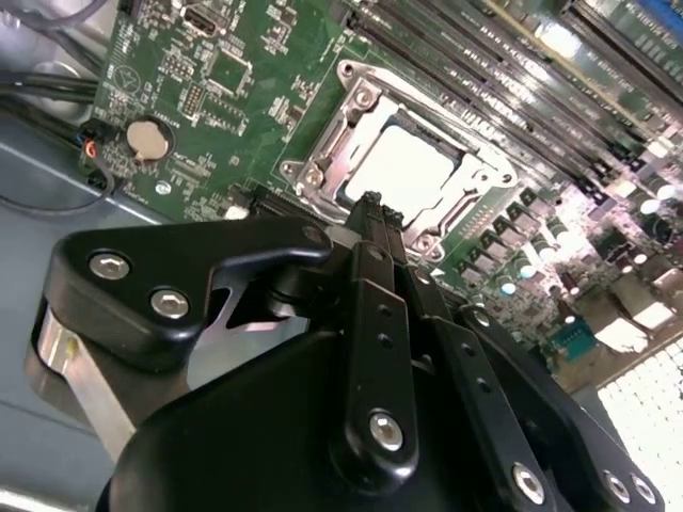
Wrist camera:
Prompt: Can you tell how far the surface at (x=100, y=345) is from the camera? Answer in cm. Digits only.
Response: 7.0

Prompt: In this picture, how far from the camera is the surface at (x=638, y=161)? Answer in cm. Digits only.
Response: 18.7

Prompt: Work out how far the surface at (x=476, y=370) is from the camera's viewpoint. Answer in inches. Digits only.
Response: 3.4

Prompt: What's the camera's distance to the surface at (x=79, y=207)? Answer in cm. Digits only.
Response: 19.9

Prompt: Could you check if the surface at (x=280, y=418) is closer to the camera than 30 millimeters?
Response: no

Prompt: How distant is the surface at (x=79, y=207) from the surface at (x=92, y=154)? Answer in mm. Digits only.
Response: 26

